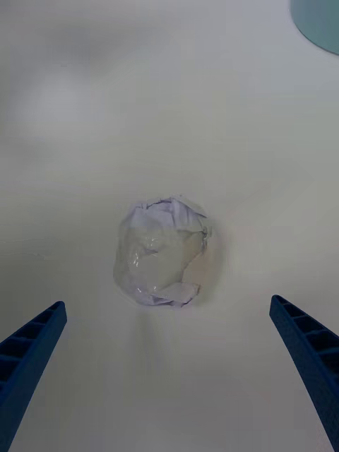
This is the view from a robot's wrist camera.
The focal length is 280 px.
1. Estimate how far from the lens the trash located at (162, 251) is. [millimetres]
171 mm
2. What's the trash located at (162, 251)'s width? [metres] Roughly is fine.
0.06 m
